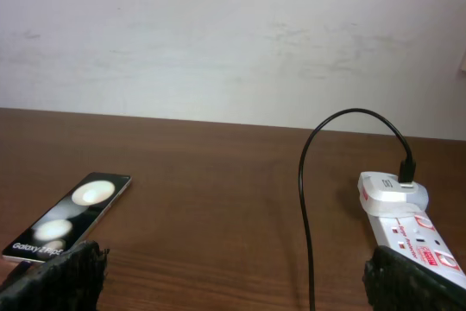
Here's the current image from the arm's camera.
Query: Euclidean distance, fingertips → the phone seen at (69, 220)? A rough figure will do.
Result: about 13 inches
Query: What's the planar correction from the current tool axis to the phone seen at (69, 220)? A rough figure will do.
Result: 8 inches to the left, then 6 inches down
